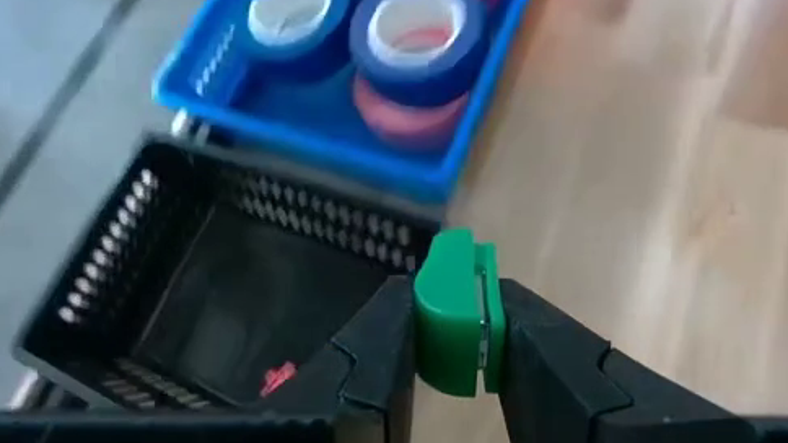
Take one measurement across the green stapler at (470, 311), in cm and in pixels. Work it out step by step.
Physical size ≈ 1.5 cm
Edge pixels: (416, 313), (504, 311)
Size in pixels = sqrt((504 - 416)^2 + (313 - 311)^2) = 88 px
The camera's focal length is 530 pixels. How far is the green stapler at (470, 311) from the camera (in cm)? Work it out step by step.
Depth = focal length * physical size / size in pixels = 530 * 1.5 / 88 = 9.0 cm
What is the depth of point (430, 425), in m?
0.220
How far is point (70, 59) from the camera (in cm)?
157.4
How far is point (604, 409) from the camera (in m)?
0.060
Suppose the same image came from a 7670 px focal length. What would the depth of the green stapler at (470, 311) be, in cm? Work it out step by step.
Depth = focal length * physical size / size in pixels = 7670 * 1.5 / 88 = 130.7 cm
